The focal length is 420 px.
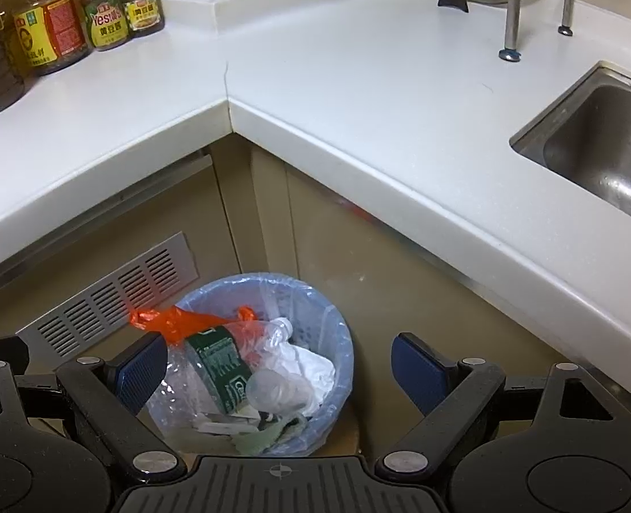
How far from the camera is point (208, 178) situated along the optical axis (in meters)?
0.457

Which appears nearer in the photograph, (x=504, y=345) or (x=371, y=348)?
(x=504, y=345)

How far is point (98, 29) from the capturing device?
0.559 metres

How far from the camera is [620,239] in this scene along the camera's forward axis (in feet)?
0.717

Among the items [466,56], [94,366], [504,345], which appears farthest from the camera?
[466,56]

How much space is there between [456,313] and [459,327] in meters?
0.016

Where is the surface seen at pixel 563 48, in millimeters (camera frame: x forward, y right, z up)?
(474, 359, 282)

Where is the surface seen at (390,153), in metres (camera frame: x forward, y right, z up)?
(0.301, 0.056, 0.074)

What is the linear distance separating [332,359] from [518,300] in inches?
12.05

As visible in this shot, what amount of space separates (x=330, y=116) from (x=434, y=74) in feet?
0.472

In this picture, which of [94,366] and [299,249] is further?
[299,249]

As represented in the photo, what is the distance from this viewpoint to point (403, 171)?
11.20 inches

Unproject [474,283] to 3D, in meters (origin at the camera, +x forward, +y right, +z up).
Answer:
(0.269, 0.106, -0.019)

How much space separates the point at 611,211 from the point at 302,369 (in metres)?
0.386

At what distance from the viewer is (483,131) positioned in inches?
12.42

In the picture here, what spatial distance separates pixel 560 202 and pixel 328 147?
6.88 inches

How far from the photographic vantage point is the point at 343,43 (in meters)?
0.493

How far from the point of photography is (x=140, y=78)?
0.476 metres

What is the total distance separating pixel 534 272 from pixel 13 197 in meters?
0.422

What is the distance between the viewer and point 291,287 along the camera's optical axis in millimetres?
538

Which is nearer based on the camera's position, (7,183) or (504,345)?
(504,345)

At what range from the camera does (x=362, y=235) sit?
1.259 feet

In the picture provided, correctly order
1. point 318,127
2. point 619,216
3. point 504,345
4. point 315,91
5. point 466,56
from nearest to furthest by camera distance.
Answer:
point 619,216, point 504,345, point 318,127, point 315,91, point 466,56
